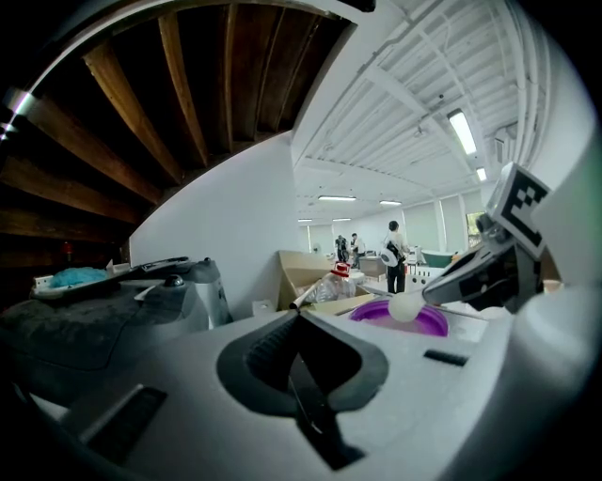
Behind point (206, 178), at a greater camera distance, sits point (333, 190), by 97.4 inches.
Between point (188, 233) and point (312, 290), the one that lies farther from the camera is point (188, 233).
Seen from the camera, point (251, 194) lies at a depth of 50.6 inches.
